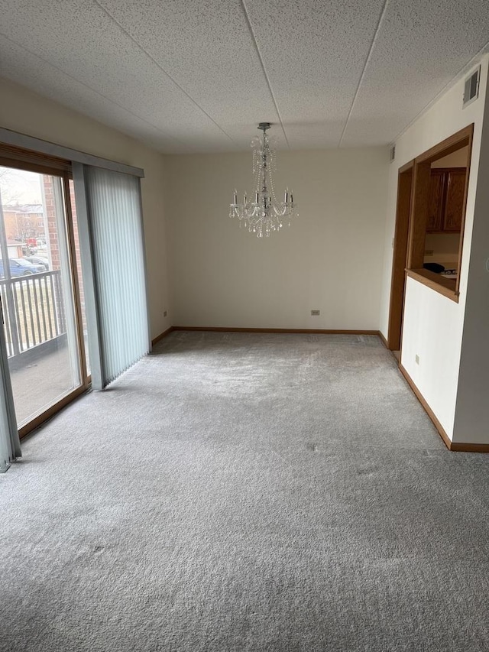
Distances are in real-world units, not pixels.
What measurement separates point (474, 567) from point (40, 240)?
376 centimetres

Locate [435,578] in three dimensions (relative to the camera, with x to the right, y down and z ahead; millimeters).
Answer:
(865, 1139, 2047)

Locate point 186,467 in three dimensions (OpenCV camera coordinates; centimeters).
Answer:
(-38, 93, 299)

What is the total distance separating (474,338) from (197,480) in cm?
203

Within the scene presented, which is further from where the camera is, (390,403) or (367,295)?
(367,295)

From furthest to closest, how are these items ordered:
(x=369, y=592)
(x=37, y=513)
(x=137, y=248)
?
1. (x=137, y=248)
2. (x=37, y=513)
3. (x=369, y=592)

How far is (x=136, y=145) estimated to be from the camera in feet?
16.9

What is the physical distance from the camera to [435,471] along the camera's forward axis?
290 centimetres

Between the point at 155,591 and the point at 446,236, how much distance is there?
18.5 ft

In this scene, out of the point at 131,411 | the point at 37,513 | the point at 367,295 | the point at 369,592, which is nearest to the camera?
the point at 369,592

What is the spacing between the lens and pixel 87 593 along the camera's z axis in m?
1.98

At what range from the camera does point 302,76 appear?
2896mm

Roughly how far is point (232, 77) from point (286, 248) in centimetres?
349

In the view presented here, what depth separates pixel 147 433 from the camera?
348cm

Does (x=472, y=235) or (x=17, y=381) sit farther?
(x=17, y=381)

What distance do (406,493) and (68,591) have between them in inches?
73.5

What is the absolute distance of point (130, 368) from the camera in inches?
197

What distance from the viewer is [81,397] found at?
13.8 feet

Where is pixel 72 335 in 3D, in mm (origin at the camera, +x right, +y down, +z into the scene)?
(-1584, 85, 4184)

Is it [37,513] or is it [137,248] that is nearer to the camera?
[37,513]

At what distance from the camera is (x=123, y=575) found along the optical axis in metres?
2.07

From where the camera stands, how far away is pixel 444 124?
3.42 m

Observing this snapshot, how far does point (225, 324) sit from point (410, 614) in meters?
5.06
